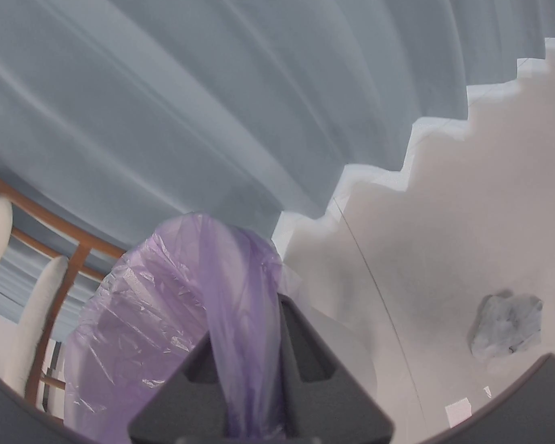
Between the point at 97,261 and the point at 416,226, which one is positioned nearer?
the point at 416,226

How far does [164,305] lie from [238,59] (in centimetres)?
32.1

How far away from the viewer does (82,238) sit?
33.5cm

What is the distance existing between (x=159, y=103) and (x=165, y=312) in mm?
322

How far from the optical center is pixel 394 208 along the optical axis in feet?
1.377

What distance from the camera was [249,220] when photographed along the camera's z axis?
1.506 ft

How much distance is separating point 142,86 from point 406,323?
583mm

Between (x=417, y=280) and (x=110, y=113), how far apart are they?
57.9 cm

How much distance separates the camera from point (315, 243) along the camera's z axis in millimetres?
494

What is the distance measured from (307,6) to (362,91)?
0.150 meters

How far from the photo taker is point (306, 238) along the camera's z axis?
0.516 metres

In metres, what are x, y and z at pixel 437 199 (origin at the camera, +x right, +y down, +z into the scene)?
(0.327, -0.037, 0.366)

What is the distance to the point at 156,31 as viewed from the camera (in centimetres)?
15.7

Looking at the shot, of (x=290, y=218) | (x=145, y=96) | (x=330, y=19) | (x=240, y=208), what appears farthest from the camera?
(x=290, y=218)

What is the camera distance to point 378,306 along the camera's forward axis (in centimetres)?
34.3

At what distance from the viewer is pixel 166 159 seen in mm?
314

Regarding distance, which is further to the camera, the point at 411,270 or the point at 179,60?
the point at 411,270

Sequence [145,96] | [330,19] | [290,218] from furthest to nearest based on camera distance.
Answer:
[290,218], [145,96], [330,19]

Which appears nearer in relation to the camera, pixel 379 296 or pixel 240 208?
pixel 379 296

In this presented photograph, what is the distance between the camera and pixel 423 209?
378mm

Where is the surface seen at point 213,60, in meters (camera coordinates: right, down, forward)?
(-0.084, -0.215, 0.220)

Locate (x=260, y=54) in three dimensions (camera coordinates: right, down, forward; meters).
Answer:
(-0.022, -0.253, 0.255)

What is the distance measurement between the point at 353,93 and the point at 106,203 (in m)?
0.537
